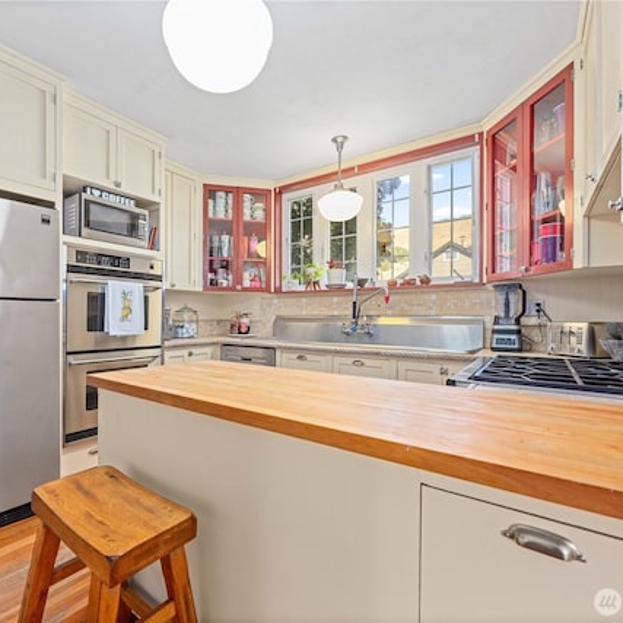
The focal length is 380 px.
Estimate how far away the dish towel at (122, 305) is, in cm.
259.8
